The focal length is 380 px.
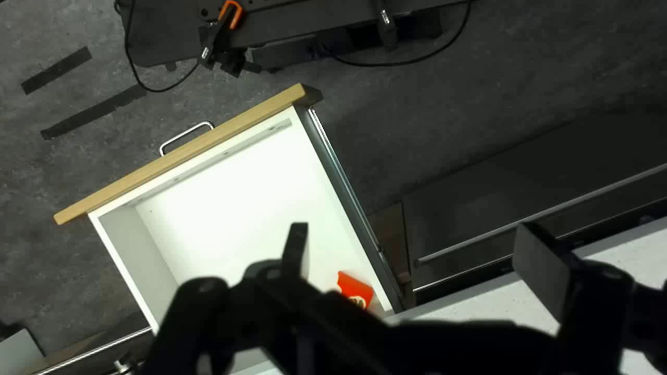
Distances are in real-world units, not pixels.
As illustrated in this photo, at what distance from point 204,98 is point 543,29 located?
1173mm

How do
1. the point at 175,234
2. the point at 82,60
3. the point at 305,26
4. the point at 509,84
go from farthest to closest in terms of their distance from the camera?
the point at 82,60 > the point at 509,84 > the point at 175,234 > the point at 305,26

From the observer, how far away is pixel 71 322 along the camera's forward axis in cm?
177.5

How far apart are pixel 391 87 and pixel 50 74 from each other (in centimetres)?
135.0

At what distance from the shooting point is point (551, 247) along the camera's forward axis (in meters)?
0.133

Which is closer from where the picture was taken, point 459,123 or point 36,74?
point 459,123

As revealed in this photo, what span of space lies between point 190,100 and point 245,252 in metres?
0.958

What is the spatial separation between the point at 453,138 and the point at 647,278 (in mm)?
881

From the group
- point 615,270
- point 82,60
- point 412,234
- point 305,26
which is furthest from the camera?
point 82,60

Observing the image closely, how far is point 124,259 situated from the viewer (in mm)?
623

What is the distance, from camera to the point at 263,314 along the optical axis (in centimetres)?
11.4

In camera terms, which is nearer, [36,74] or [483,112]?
[483,112]

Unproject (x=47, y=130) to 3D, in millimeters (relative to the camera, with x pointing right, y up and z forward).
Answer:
(-1184, 242, 1576)

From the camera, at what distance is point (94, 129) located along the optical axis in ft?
5.054

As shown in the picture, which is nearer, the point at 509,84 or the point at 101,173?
the point at 509,84

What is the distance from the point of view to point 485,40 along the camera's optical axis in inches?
48.10

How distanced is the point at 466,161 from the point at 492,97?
0.222 metres

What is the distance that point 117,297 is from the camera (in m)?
1.703

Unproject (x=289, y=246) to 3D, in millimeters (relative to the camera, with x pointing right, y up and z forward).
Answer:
(-16, -20, 134)

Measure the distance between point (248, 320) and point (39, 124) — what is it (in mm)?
1913

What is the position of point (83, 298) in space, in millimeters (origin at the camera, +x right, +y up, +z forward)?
(-1141, -495, 1735)

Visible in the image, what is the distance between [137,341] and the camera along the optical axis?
38.07 inches

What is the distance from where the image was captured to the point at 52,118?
1.562 metres
